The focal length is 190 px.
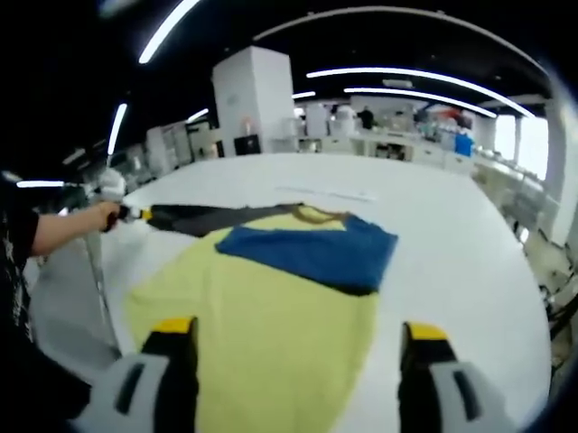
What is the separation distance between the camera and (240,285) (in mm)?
253

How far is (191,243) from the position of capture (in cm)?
37.0

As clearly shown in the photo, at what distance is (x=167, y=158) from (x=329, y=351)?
6442 mm

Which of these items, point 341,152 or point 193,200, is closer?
point 193,200

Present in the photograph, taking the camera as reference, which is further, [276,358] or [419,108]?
[419,108]

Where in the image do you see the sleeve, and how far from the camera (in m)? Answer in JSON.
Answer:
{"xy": [212, 215], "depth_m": 0.460}

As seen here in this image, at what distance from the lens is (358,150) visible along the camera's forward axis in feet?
8.360

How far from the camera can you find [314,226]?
1.184 ft

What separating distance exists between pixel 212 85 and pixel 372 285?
4.342 meters

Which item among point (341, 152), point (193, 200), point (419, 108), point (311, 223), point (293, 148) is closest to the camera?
point (311, 223)

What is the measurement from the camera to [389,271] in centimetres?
23.9

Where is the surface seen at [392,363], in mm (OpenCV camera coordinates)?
(93, 126, 135)

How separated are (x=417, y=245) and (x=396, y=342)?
18.4cm

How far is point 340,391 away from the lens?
0.398 feet

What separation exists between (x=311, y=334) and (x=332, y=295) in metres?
0.058

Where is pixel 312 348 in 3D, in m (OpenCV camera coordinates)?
(0.017, 0.117, 0.165)

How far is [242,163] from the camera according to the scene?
1.073 meters

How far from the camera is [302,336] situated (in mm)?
180

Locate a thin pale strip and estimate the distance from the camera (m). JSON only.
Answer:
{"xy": [326, 193], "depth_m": 0.503}
